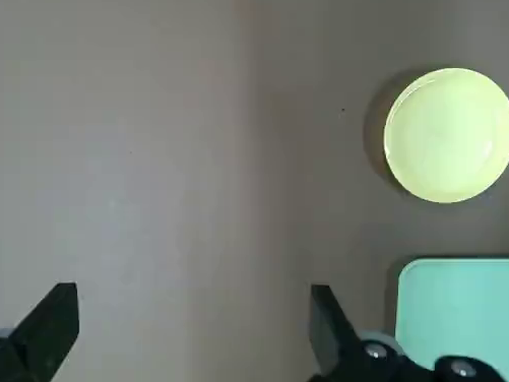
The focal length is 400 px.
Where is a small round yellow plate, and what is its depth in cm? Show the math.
Pixel: (451, 122)
Endpoints: (450, 68), (450, 202)
Apparent size = 202 − 68 = 134 px
True size ≈ 18.7 cm
Depth = focal length × true size / apparent size = 400 × 18.7 / 134 = 55.8 cm
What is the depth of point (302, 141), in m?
0.55
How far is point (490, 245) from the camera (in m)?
0.58
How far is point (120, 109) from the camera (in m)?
0.54
